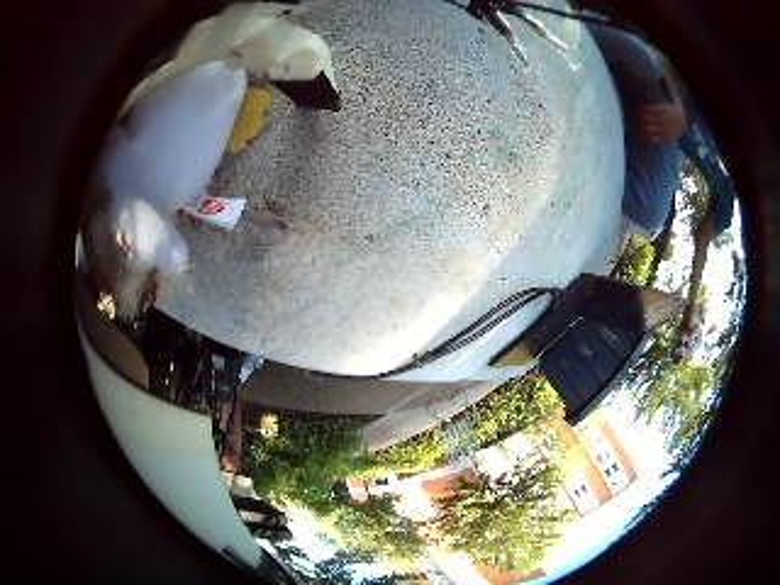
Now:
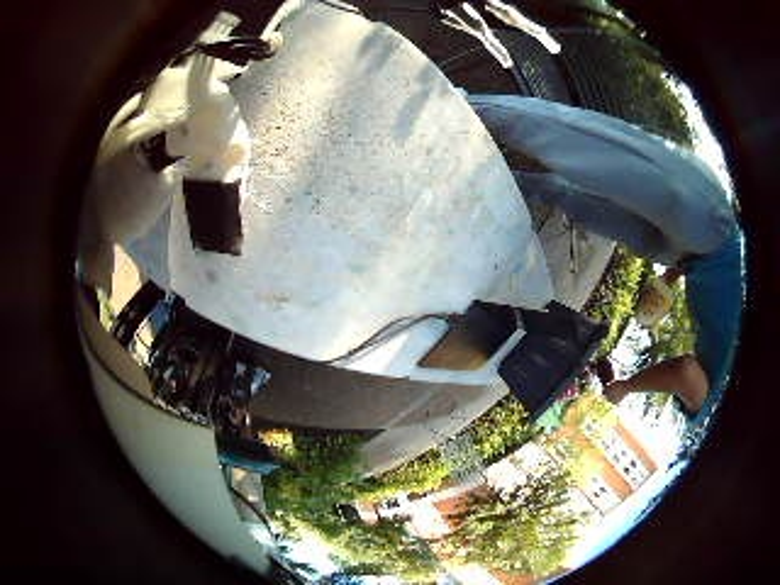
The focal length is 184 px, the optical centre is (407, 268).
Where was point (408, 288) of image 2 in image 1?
[548, 238]
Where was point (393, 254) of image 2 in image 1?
[557, 159]
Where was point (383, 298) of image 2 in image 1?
[516, 251]
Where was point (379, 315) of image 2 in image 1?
[493, 287]
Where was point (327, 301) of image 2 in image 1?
[412, 239]
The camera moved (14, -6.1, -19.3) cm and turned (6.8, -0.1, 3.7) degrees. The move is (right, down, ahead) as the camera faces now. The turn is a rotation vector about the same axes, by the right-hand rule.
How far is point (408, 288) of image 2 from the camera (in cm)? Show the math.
Match in image 1: (548, 238)
Lens distortion: too large to triangulate
Depth ≈ 35.3 cm
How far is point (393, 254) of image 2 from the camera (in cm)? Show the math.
Match in image 1: (557, 159)
Lens distortion: too large to triangulate
Depth ≈ 31.1 cm
